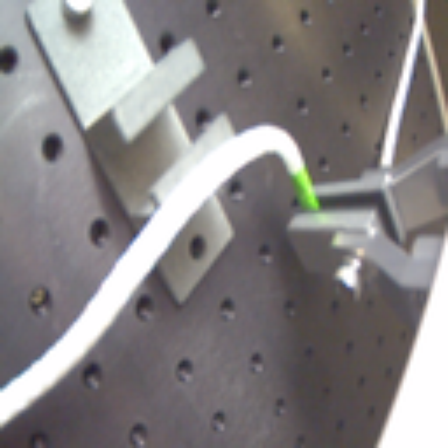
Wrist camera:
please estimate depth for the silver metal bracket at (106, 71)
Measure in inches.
4.2 inches.
